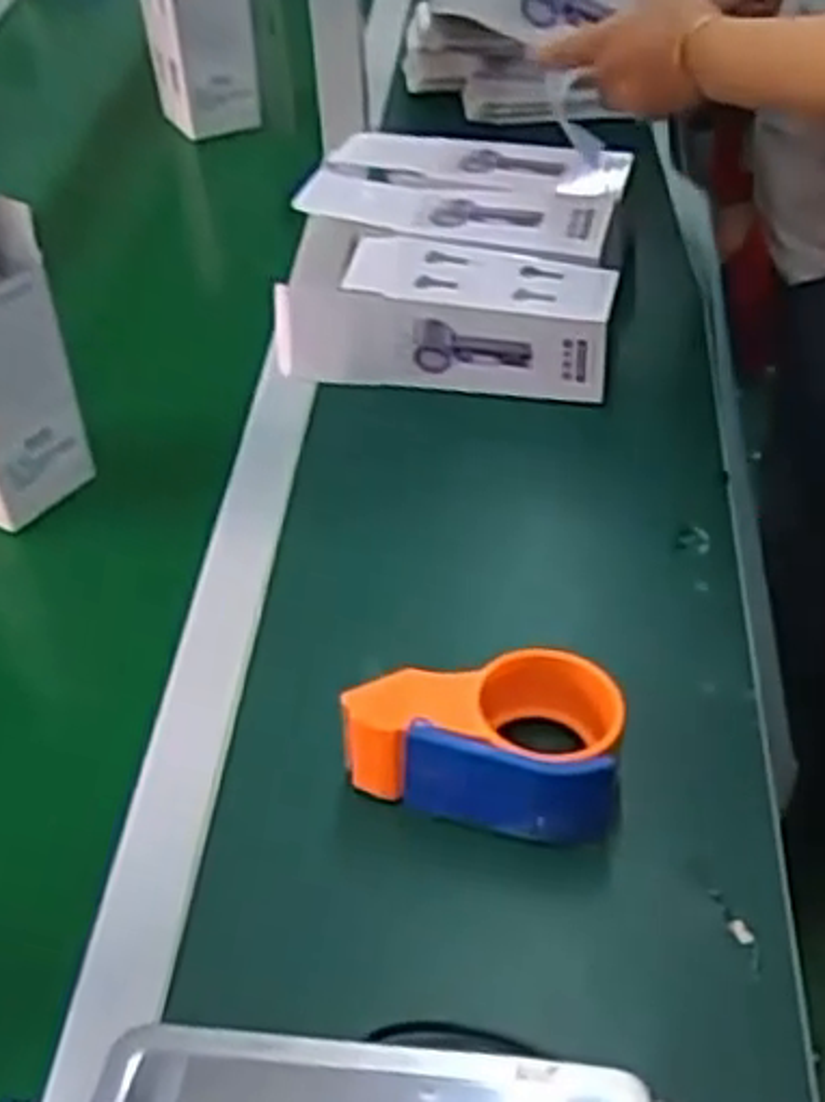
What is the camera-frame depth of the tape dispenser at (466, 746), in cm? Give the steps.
Edges: (342, 736), (624, 736)
True size across the view ≈ 15.1 cm
Size in pixels = 624 − 342 = 282 px
Focal length ≈ 1230 px
Distance = focal length × true size / size in pixels = 1230 × 15.1 / 282 = 65.9 cm
